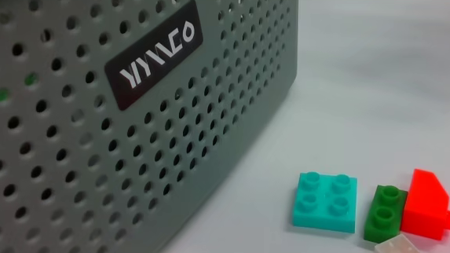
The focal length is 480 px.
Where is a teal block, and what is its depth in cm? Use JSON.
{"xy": [326, 200], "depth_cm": 25.1}
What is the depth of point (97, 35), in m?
0.167
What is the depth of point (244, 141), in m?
0.285
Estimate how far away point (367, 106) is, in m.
0.332
